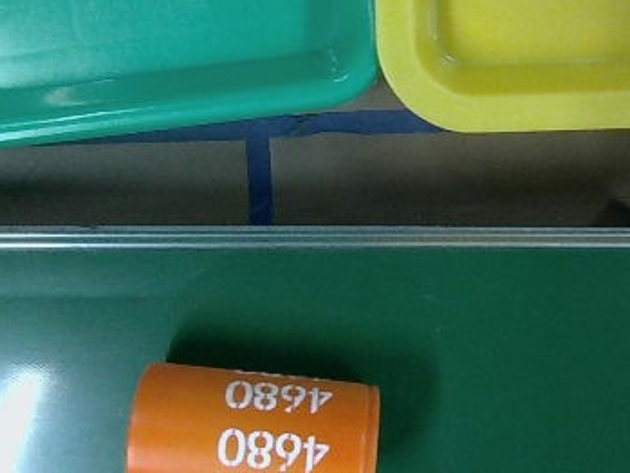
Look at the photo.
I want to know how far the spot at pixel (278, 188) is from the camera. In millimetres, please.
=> 356 mm from the camera.
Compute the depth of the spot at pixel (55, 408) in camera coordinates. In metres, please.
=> The camera is 0.311 m from the spot at pixel (55, 408).
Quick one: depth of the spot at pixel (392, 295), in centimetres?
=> Roughly 29.2 cm.
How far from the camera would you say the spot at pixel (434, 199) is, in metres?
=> The depth is 0.353 m.
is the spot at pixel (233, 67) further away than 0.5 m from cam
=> No
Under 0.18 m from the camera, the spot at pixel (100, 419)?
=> No
